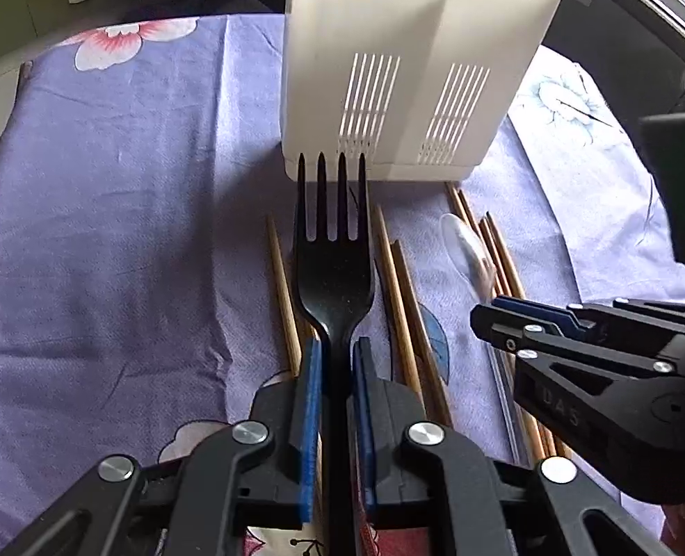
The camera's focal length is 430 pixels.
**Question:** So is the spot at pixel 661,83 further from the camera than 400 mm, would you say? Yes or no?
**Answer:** yes

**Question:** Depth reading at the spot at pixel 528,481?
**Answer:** 71 mm

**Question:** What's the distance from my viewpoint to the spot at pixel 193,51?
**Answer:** 317 mm

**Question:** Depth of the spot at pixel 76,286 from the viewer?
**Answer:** 214 mm

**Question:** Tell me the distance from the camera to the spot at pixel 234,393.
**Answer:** 206 mm

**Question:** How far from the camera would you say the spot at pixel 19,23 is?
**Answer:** 1045 mm

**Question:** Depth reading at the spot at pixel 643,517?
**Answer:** 204 mm

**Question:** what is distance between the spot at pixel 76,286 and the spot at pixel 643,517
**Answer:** 393 mm

